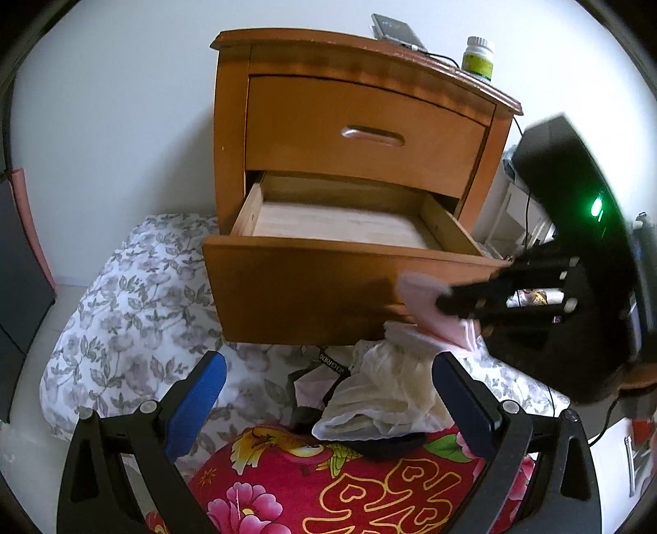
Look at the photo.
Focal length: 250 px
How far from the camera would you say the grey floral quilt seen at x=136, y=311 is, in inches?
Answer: Close to 16.9 in.
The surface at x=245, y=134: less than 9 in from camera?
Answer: no
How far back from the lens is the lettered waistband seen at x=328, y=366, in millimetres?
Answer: Looks like 312 mm.
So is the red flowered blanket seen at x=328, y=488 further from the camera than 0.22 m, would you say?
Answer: no
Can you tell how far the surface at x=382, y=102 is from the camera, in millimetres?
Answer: I'd estimate 286 mm.
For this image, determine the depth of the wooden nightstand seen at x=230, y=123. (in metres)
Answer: 0.284 m or so.
